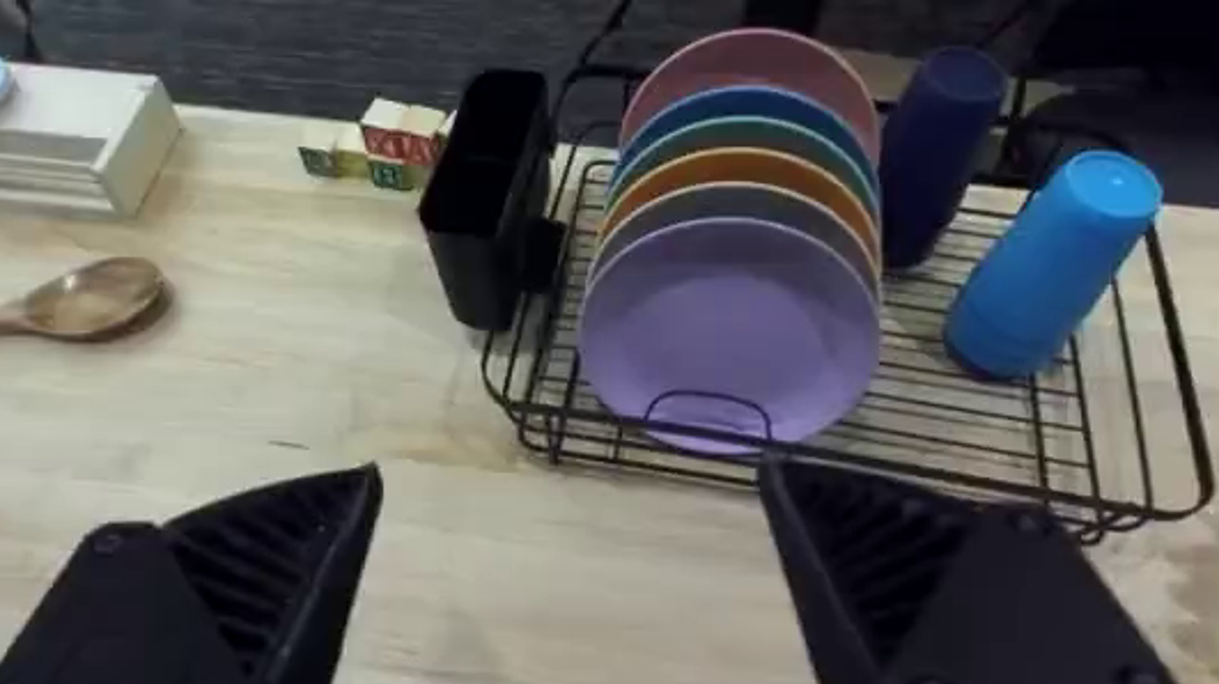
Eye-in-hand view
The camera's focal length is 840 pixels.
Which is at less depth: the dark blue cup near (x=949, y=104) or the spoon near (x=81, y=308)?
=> The dark blue cup is closer to the camera.
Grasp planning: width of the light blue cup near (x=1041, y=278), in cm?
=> The light blue cup near (x=1041, y=278): about 6.6 cm.
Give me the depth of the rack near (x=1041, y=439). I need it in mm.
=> Roughly 557 mm from the viewpoint.
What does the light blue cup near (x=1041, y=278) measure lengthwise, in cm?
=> Around 15.5 cm long.
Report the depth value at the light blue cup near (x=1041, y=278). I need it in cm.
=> It's roughly 49.9 cm from the lens.
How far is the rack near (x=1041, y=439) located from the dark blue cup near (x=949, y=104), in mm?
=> They're about 227 mm apart.
